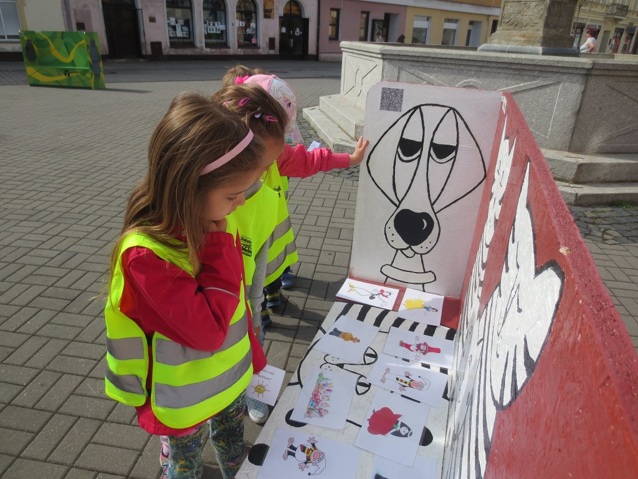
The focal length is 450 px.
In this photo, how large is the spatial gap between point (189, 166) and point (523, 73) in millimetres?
4961

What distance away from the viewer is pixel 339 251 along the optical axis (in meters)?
3.90

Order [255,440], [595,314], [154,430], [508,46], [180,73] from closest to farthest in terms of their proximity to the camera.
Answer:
[595,314]
[154,430]
[255,440]
[508,46]
[180,73]

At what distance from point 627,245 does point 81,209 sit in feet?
17.5

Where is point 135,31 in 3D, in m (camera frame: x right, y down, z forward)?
(-8.19, -9.28, 19.92)

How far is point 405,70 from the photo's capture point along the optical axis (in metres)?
5.93

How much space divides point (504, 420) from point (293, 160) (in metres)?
1.82

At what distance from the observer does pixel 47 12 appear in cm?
1727

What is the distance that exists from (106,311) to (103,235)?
300cm

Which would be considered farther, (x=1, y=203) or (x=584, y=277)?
(x=1, y=203)

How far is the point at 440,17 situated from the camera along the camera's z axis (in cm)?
2653

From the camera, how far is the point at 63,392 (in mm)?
2318

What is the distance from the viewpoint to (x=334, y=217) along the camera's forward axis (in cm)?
459

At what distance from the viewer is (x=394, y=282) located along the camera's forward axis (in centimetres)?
298

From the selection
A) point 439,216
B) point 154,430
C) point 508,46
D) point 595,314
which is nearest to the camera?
point 595,314

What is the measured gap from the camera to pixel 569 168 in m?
4.89

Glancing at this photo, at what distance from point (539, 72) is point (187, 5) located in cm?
1990

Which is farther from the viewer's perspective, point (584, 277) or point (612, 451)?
point (584, 277)

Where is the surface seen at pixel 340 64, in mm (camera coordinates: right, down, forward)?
(1097, -8916, 22766)

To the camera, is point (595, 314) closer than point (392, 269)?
Yes

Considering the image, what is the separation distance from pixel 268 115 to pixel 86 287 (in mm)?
2243

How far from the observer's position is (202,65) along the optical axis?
1927 cm

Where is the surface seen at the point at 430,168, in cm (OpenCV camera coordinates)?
(64, -41, 256)
